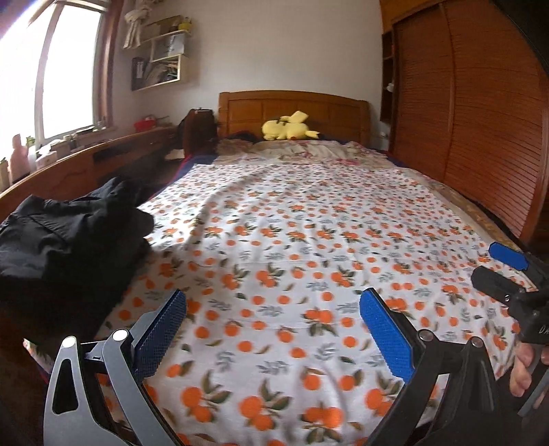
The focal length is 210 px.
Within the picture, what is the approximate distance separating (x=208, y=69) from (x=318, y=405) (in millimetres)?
2397

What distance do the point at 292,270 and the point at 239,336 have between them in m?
0.169

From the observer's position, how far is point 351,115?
1751 millimetres

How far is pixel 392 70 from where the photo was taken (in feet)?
4.648

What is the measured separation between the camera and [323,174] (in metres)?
0.970

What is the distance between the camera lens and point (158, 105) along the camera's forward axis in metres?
1.720

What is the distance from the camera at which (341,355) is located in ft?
0.748

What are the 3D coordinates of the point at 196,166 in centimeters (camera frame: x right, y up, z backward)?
(-44.6, 37.0, -112.0)

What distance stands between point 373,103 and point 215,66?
1659mm

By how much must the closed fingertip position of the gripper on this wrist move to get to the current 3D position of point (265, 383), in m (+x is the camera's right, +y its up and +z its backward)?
(-0.009, -0.136, -0.062)

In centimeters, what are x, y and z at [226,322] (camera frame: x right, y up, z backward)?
(-6.9, -13.4, -28.2)

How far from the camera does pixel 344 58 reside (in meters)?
1.521

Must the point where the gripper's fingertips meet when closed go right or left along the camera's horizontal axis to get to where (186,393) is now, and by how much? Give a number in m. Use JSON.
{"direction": "left", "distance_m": 0.097}

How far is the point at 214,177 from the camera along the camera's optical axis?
0.959 metres

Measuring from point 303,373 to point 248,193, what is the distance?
62.3 centimetres

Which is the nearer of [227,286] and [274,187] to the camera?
[227,286]

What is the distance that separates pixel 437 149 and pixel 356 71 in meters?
1.269

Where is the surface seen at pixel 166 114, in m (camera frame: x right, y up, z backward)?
(-1.144, 1.238, -1.782)

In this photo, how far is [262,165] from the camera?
113.6 centimetres

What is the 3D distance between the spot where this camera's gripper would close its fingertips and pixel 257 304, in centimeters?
21.1

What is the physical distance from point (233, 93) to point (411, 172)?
5.518 ft

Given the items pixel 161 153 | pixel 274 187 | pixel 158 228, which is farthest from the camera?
pixel 161 153

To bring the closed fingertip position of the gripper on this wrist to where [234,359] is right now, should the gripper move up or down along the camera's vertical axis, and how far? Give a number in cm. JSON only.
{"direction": "down", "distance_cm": 12.2}

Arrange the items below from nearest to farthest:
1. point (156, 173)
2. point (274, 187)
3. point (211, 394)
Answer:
point (211, 394) < point (274, 187) < point (156, 173)

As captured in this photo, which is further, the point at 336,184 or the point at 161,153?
the point at 161,153

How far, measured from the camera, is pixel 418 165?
123.9cm

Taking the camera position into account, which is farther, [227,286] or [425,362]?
[227,286]
